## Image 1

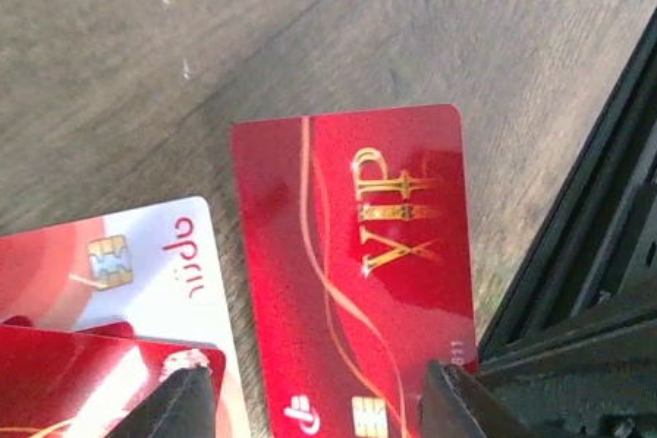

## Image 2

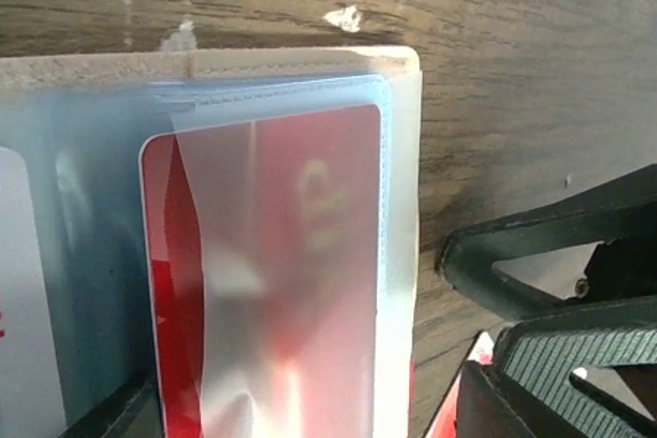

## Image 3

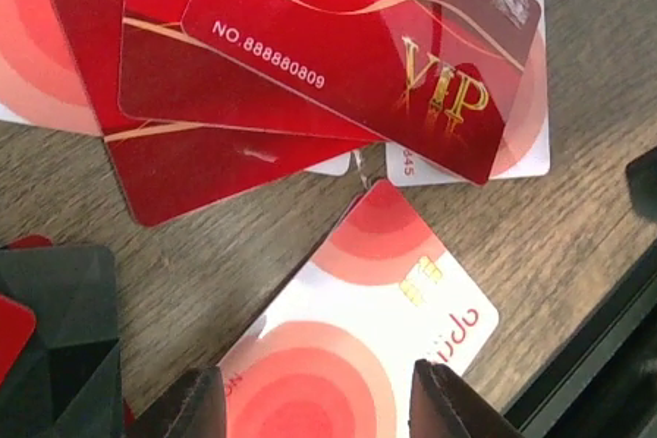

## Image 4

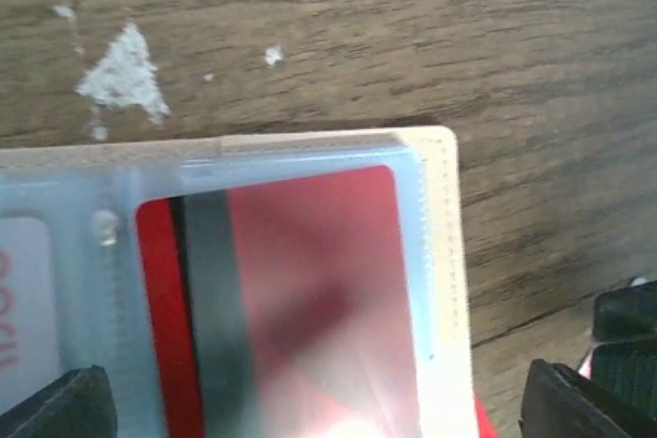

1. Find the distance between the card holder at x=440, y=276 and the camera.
About 133mm.
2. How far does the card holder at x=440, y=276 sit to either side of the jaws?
Right by 28mm.
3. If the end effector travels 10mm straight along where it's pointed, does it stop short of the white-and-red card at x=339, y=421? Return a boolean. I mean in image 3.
True
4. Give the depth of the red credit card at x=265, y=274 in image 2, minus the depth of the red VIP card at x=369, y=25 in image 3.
-32mm.
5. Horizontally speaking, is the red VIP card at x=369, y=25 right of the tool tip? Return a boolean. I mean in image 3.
True
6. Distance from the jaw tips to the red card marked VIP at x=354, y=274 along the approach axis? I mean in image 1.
About 40mm.
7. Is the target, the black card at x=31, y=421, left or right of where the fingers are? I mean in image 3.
Left.
